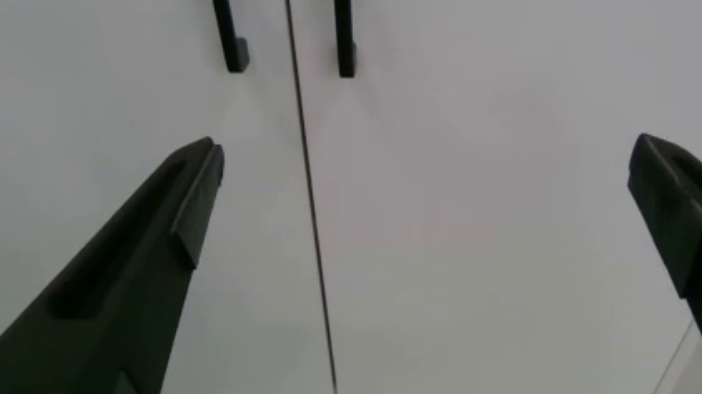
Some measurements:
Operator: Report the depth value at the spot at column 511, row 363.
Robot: around 0.625 m
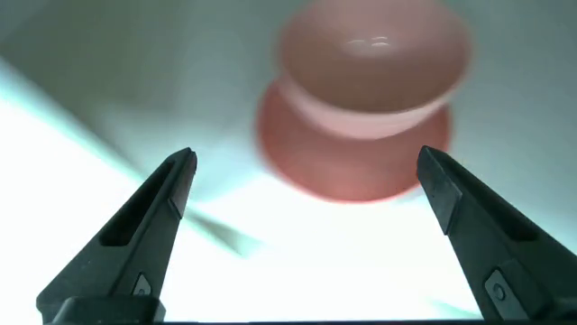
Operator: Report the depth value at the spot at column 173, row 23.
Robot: around 0.338 m
